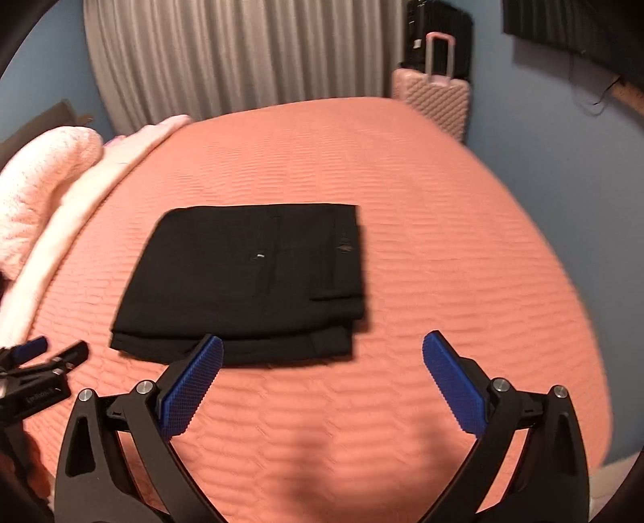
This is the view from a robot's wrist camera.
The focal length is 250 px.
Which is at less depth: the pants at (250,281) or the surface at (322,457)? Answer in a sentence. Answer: The surface at (322,457) is closer to the camera.
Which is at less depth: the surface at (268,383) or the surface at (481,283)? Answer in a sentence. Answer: The surface at (268,383) is closer to the camera.
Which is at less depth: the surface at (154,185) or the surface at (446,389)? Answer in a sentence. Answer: The surface at (446,389) is closer to the camera.
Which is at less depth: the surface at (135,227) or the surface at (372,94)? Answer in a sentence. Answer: The surface at (135,227) is closer to the camera.
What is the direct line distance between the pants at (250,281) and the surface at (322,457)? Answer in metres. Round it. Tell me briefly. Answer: ~0.21 meters
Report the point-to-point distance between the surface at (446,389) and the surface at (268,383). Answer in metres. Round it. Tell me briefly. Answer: Just about 0.20 meters.
